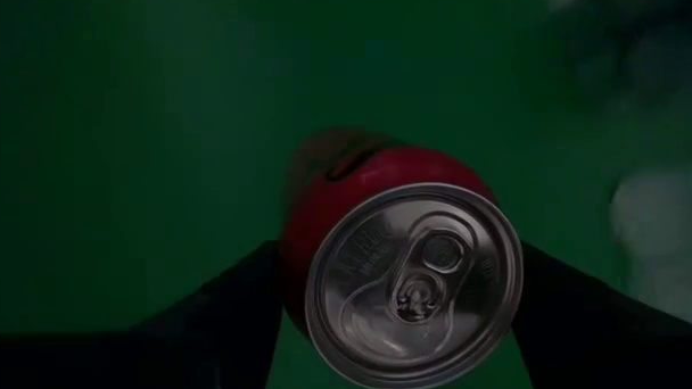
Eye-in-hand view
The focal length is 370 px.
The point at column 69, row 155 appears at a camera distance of 23.9 cm.
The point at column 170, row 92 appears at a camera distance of 24.5 cm.
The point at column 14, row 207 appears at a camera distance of 23.6 cm.
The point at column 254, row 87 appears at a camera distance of 25.1 cm.
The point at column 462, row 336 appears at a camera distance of 8.7 cm.
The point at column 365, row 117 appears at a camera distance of 26.0 cm.
